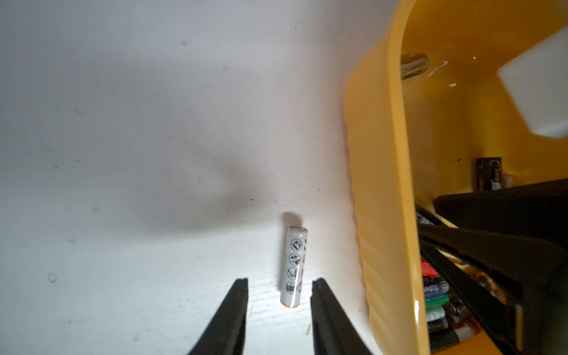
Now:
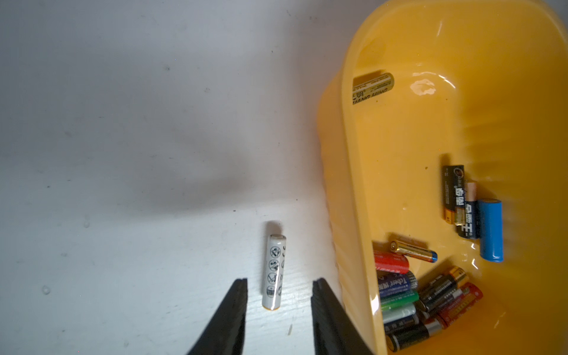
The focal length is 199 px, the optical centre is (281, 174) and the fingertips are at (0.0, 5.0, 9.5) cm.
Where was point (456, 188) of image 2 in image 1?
[493, 182]
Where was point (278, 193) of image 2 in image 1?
[299, 182]
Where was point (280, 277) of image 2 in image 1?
[301, 272]
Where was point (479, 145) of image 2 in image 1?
[515, 135]
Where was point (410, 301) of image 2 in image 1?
[439, 304]
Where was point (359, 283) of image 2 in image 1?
[393, 277]
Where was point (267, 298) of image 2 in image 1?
[286, 295]
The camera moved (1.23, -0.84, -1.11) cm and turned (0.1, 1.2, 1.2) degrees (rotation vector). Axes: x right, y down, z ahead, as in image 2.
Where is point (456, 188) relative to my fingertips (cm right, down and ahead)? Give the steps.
Match in image 1: (493, 182)
Lens distortion: small
With the camera's turn undone = (493, 182) rotated by (-0.1, -1.2, -1.2) degrees = (484, 178)
Disparity in x = 484 - 456 = 28 px
Pixels from centre = 484 - 281 = 203 px
Depth = (focal length × move right - pixels from centre × move ahead) / disparity = (199 × 1.23 - 203 × (-1.11)) / 28 = (244.77 - (-225.33)) / 28 = 470.1 / 28 = 16.8 cm
Right of the camera = (x - centre x) × depth / focal length = (456 - 281) × 16.8 / 199 = 14.8 cm
Down from the camera = (y - centre y) × depth / focal length = (188 - 174) × 16.8 / 199 = 1.2 cm
From the fingertips = (right, down, depth) - fingertips = (14.8, 1.2, 16.8) - (0.0, 5.0, 9.5) = (14.8, -3.8, 7.3) cm
Would the fingertips close on that exact spot? no
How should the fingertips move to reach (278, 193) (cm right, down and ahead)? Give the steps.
Match in image 1: (299, 182)
Lens distortion: small
With the camera's turn undone = (299, 182) rotated by (-0.1, -1.2, -1.2) degrees = (295, 182)
Disparity in x = 295 - 278 = 17 px
Pixels from centre = 295 - 281 = 14 px
Depth = (focal length × move right - pixels from centre × move ahead) / disparity = (199 × 1.23 - 14 × (-1.11)) / 17 = (244.77 - (-15.54)) / 17 = 260.31 / 17 = 15.3 cm
Right of the camera = (x - centre x) × depth / focal length = (278 - 281) × 15.3 / 199 = -0.2 cm
Down from the camera = (y - centre y) × depth / focal length = (193 - 174) × 15.3 / 199 = 1.5 cm
From the fingertips = (right, down, depth) - fingertips = (-0.2, 1.5, 15.3) - (0.0, 5.0, 9.5) = (-0.2, -3.5, 5.8) cm
Would the fingertips close on that exact spot? no
